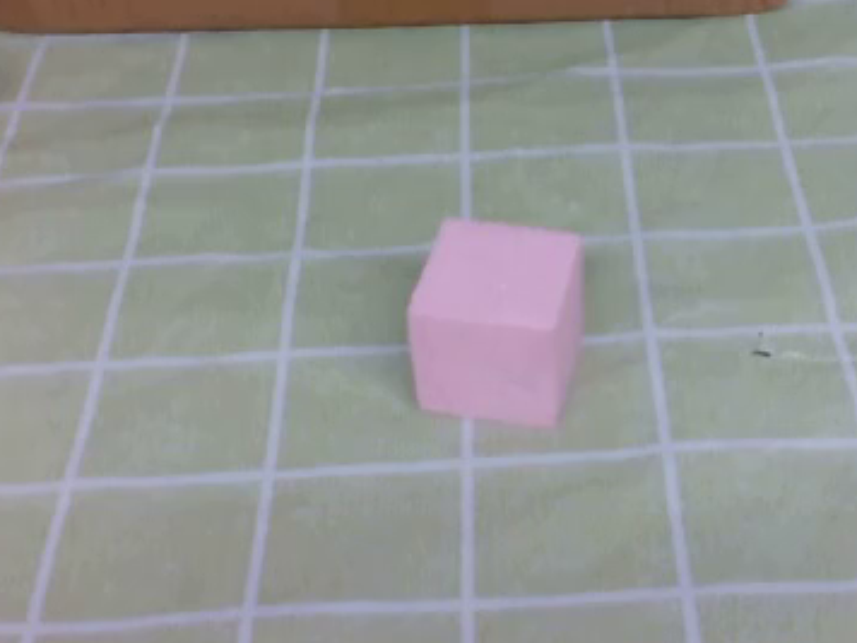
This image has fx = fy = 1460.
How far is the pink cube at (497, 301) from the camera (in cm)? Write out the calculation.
Physical size ≈ 4.7 cm
Opposite edges: (481, 417), (508, 224)
Size in pixels = √((508 − 481)² + (417 − 224)²) = 195 px
Distance = focal length × physical size / size in pixels = 1460 × 4.7 / 195 = 35.2 cm
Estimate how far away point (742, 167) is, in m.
0.424
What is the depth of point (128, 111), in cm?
45.3
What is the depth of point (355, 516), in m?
0.335
